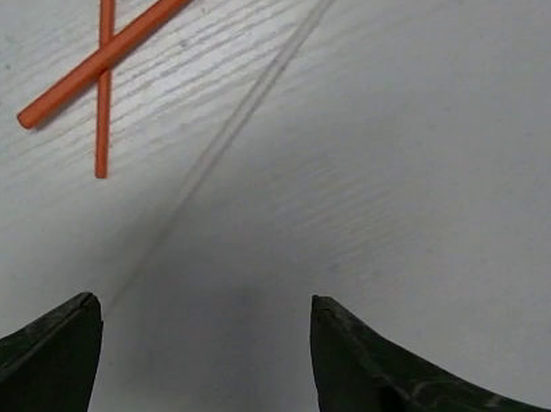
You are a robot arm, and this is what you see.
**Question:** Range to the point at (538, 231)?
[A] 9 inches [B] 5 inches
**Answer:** [A] 9 inches

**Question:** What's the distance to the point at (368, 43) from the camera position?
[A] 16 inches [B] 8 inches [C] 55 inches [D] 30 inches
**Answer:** [B] 8 inches

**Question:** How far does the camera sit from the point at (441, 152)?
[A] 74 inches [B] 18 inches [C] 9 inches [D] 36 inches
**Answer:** [C] 9 inches

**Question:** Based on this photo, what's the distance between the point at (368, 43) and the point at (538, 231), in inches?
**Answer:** 4 inches

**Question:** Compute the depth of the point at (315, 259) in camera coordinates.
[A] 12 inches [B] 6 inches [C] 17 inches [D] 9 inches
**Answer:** [D] 9 inches

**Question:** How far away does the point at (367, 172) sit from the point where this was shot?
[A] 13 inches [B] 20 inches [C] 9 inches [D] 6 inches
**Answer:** [C] 9 inches

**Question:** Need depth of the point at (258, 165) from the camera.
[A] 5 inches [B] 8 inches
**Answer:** [B] 8 inches

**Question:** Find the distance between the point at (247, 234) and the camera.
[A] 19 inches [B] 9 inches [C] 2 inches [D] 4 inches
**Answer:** [B] 9 inches

